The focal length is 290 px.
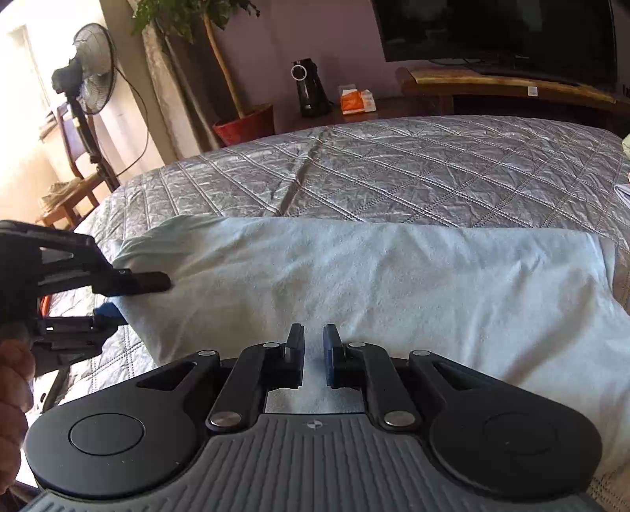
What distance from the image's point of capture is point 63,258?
0.460 feet

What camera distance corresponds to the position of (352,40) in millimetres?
1018

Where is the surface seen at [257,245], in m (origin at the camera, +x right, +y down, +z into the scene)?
(-0.038, -0.013, 0.199)

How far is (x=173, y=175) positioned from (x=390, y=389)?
607 millimetres

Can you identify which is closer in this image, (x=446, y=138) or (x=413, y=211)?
(x=413, y=211)

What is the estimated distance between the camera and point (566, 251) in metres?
0.170

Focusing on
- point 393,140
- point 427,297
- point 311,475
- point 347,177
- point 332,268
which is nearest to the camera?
point 311,475

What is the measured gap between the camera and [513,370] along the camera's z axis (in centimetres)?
13.2

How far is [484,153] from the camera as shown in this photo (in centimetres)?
32.5

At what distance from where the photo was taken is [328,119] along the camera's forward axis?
102.1 cm

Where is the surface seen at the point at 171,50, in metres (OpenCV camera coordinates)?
(-0.601, -0.900, 0.890)

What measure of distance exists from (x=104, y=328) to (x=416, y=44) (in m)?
1.137

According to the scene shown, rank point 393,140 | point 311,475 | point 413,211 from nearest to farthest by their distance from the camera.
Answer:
point 311,475
point 413,211
point 393,140

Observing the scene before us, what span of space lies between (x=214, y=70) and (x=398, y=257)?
1.445 m

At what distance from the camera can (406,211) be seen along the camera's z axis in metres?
0.269

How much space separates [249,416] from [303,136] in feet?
1.677

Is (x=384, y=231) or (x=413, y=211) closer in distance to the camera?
(x=384, y=231)

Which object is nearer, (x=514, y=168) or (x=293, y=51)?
(x=514, y=168)

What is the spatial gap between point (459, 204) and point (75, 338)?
0.358m

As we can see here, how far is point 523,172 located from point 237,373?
365 mm

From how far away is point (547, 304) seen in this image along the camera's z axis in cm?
15.1

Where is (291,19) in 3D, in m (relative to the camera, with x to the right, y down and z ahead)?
(-0.101, -1.102, 0.988)

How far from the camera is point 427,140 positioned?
15.27 inches
